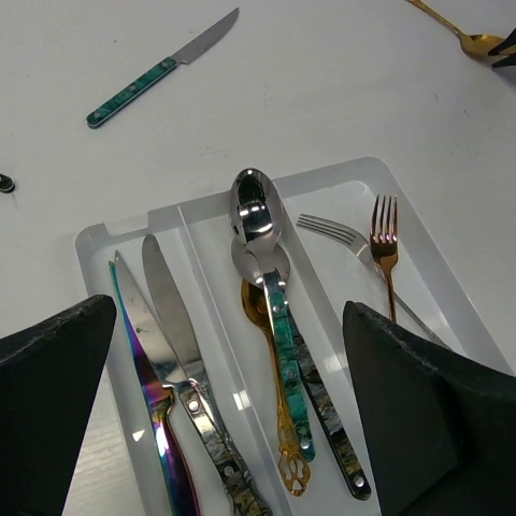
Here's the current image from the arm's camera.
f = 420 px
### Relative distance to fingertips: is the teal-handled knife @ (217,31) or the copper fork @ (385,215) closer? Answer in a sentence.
Of the two candidates, the teal-handled knife @ (217,31) and the copper fork @ (385,215), the one nearest the TCP is the copper fork.

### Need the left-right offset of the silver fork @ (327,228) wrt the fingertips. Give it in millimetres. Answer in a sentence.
Lining my fingers up with the silver fork @ (327,228) takes a sideways move of 77 mm right.

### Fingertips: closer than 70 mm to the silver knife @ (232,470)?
no

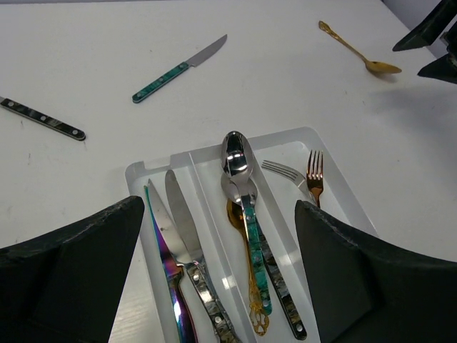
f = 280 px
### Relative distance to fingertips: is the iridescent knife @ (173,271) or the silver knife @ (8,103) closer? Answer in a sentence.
Of the two candidates, the iridescent knife @ (173,271) and the silver knife @ (8,103), the one nearest the TCP is the iridescent knife.

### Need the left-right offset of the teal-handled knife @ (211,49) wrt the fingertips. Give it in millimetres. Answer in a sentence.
Lining my fingers up with the teal-handled knife @ (211,49) takes a sideways move of 27 mm left.

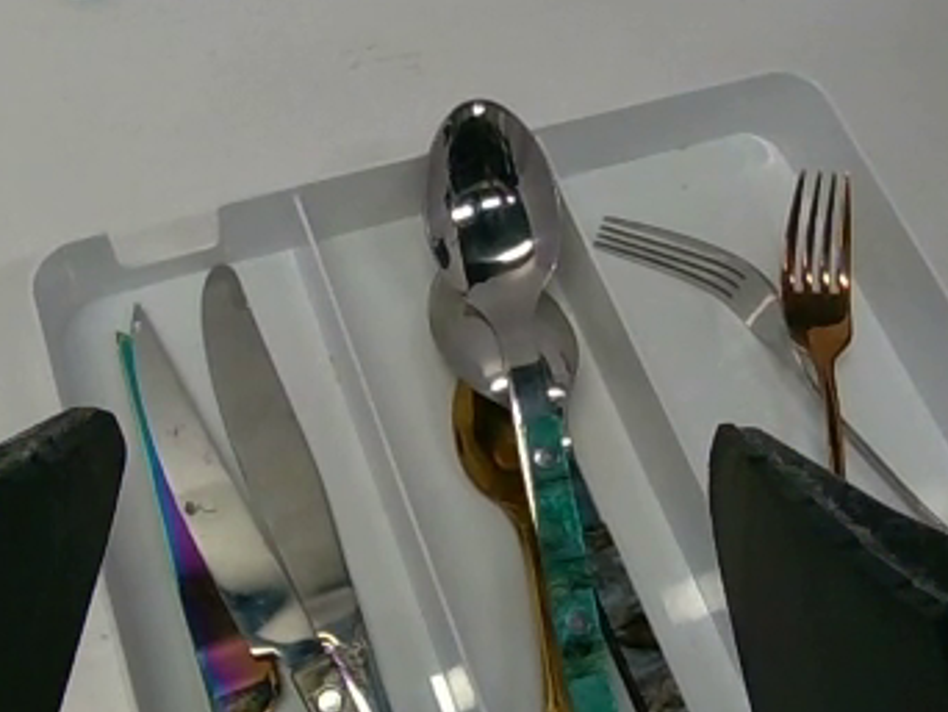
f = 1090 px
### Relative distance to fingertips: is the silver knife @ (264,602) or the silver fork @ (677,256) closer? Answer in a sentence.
Of the two candidates, the silver knife @ (264,602) and the silver fork @ (677,256), the one nearest the TCP is the silver knife.

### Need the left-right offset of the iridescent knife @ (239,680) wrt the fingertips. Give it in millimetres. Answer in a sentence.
Lining my fingers up with the iridescent knife @ (239,680) takes a sideways move of 50 mm left.

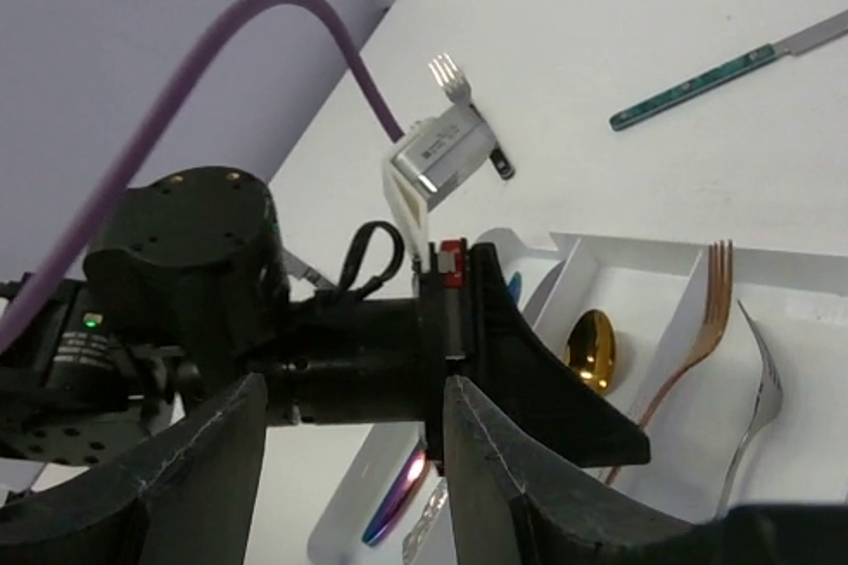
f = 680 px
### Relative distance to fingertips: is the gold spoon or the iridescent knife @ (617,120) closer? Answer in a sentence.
Of the two candidates, the gold spoon and the iridescent knife @ (617,120), the one nearest the TCP is the gold spoon.

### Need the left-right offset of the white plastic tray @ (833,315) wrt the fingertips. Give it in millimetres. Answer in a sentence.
Lining my fingers up with the white plastic tray takes a sideways move of 239 mm right.

